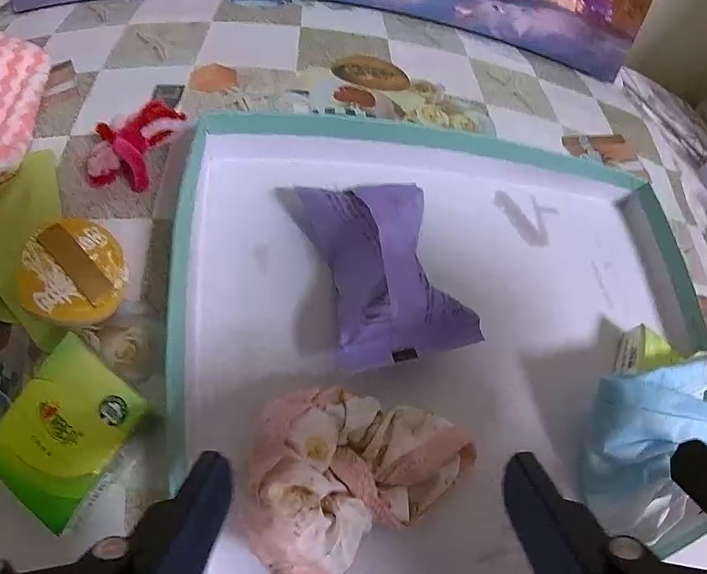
1. camera to pixel [256, 316] distance pls
Report lengths in centimeters. Digits only.
18.7
2. depth from camera for pixel [591, 6]
Report lengths in centimeters. Digits only.
32.5
3. Farther one, pixel [135, 487] or pixel [274, 253]?
pixel [274, 253]
4. Please tell me the depth of pixel [526, 340] as seen from the camera. Report lengths in centimeters. Digits only.
21.2
5. Quick one: depth of pixel [57, 94]? Report lengths in centimeters. Digits only.
22.7
6. What's the camera's distance to pixel [566, 269]? Report lengths in centimeters. Digits only.
24.2
7. Say how far pixel [256, 316] is from pixel [591, 6]. Report lengths in centimeters. Digits only.
41.5
